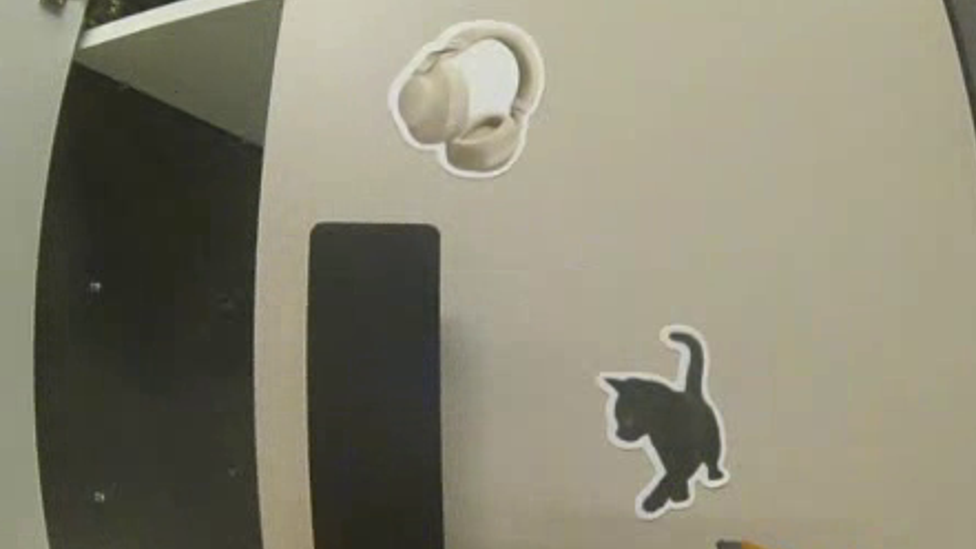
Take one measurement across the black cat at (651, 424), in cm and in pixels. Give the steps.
Actual span ≈ 3.7 cm
Opposite edges: (606, 434), (719, 411)
Apparent span = √((719 − 606)² + (434 − 411)²) = 115 px
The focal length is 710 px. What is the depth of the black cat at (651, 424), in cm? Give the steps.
Depth = focal length × actual span / apparent span = 710 × 3.7 / 115 = 22.8 cm
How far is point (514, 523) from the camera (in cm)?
21.5
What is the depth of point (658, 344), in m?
0.22
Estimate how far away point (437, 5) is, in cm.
24.1
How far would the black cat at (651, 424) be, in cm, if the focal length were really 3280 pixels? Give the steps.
Depth = focal length × actual span / apparent span = 3280 × 3.7 / 115 = 105.5 cm
